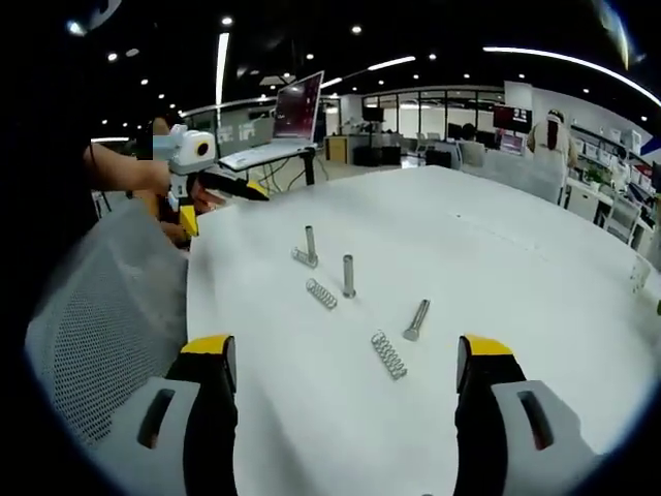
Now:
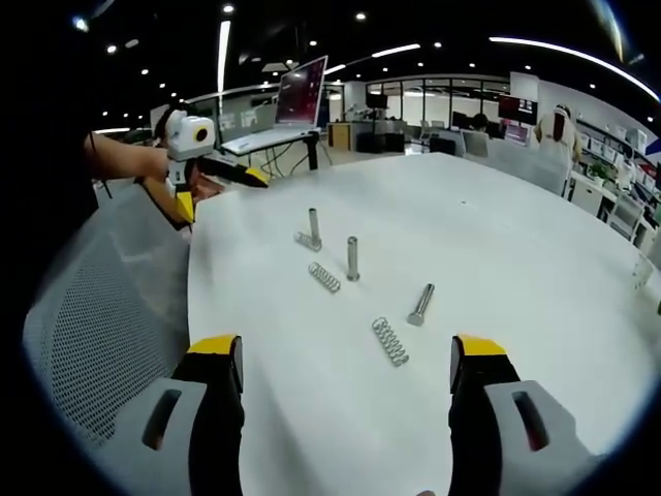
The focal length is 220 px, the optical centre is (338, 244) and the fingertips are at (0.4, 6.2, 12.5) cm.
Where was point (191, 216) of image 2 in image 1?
[194, 229]
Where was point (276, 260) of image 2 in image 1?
[274, 277]
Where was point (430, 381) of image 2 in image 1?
[428, 394]
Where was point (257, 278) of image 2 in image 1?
[256, 294]
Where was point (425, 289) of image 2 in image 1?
[421, 305]
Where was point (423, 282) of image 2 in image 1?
[419, 298]
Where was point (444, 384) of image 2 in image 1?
[448, 388]
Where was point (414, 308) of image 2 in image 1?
[410, 324]
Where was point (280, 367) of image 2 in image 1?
[278, 381]
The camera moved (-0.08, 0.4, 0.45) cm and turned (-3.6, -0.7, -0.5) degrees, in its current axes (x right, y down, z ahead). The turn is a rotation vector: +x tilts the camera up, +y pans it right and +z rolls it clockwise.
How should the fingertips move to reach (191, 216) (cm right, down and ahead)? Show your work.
Same point in image 1: (194, 229)
Lens distortion: too large to triangulate
Estimated depth ≈ 25.7 cm
Right of the camera ≈ -20.7 cm
Down from the camera ≈ -3.9 cm
From the fingertips = (right, down, depth) - fingertips = (-20.7, -3.9, 25.7) - (0.4, 6.2, 12.5) = (-21.1, -10.1, 13.2) cm
Is that point where the fingertips would close? no
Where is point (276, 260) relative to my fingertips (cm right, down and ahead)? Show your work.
Same point in image 1: (274, 277)
Lens distortion: small
Corrected for the turn = (274, 277) rotated by (3.6, 0.7, 0.5) degrees = (277, 262)
Disparity in y = 262 - 260 = 2 px, too small to triangulate
Estimated depth ≈ 31.8 cm
Right of the camera ≈ -9.3 cm
Down from the camera ≈ 2.5 cm
From the fingertips = (right, down, depth) - fingertips = (-9.3, 2.5, 31.8) - (0.4, 6.2, 12.5) = (-9.7, -3.7, 19.3) cm
Is that point where the fingertips would close? no
